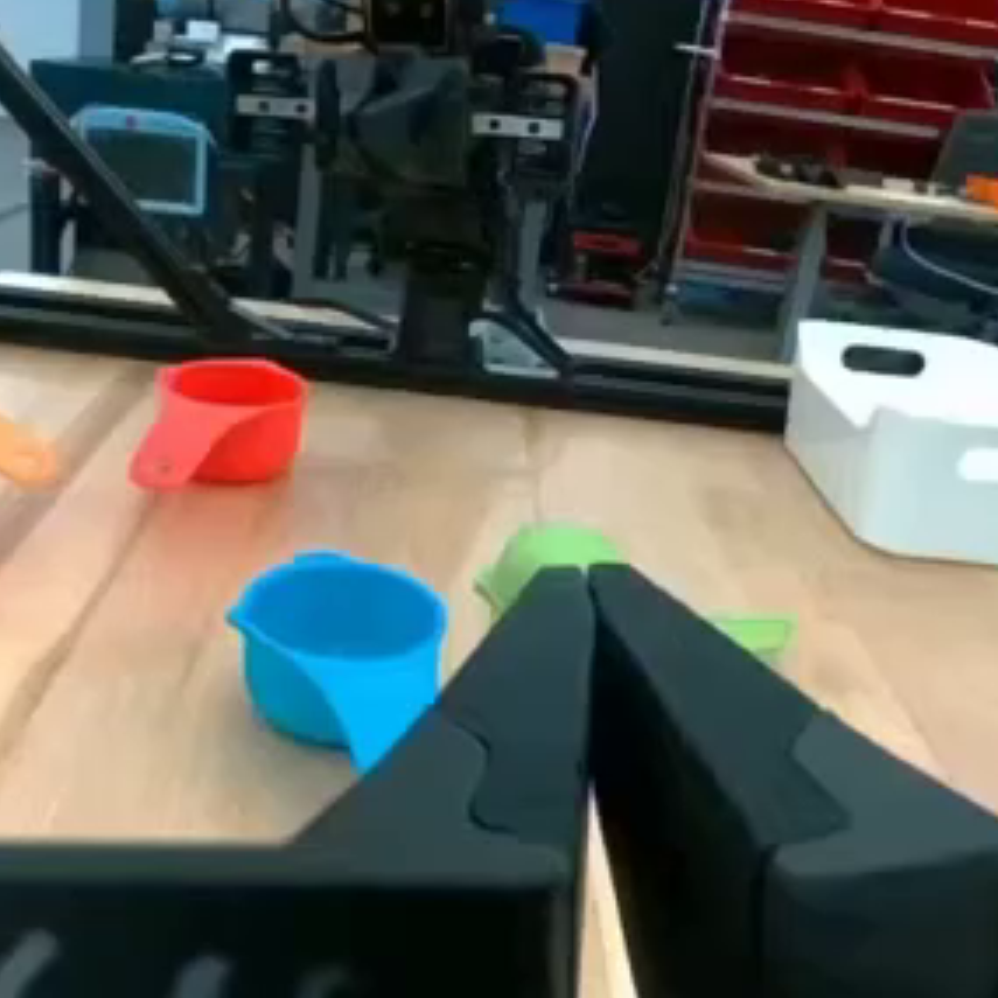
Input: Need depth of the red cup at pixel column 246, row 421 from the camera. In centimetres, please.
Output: 55 cm from the camera.
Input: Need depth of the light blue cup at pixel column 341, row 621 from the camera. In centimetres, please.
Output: 42 cm from the camera.
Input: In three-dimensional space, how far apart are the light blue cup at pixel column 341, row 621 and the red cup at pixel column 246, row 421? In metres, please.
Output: Close to 0.16 m.
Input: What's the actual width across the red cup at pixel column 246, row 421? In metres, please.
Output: It's about 0.08 m across.
